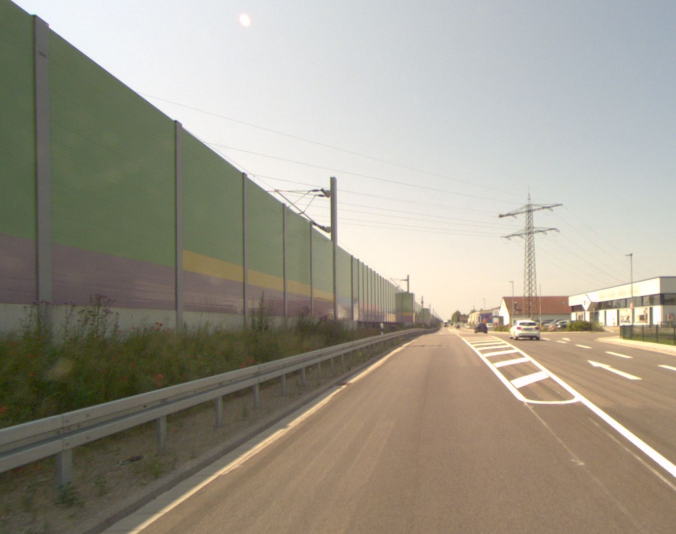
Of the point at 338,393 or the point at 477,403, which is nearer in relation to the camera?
the point at 477,403

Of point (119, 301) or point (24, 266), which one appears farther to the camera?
point (119, 301)

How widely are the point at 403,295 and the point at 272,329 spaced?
177 feet

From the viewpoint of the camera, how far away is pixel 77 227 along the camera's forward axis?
952cm

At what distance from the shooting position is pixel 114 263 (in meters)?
10.3

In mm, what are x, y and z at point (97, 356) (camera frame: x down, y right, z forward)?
(1380, -3390, 7719)

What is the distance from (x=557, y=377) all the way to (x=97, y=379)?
1064 centimetres

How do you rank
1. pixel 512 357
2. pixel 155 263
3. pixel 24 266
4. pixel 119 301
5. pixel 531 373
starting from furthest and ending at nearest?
pixel 512 357, pixel 531 373, pixel 155 263, pixel 119 301, pixel 24 266

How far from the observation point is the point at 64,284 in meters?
9.08

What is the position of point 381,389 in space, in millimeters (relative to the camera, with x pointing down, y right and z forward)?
(2867, 1097, 10599)

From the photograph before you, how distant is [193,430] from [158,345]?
246 centimetres

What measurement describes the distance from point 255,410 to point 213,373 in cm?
278

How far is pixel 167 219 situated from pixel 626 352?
21.4 meters

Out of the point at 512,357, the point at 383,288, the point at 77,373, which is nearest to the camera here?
the point at 77,373

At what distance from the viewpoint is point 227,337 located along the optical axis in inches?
487

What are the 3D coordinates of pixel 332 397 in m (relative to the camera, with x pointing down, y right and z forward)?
(2.84, -0.01, 10.07)

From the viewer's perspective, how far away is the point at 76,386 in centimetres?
711

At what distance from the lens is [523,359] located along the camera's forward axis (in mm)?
17261

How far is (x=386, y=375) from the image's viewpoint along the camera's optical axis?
43.2 feet

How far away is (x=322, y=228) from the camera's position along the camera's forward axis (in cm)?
2921

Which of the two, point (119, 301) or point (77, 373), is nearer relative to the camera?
point (77, 373)

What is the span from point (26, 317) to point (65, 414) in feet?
8.49

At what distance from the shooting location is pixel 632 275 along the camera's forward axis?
37.1m
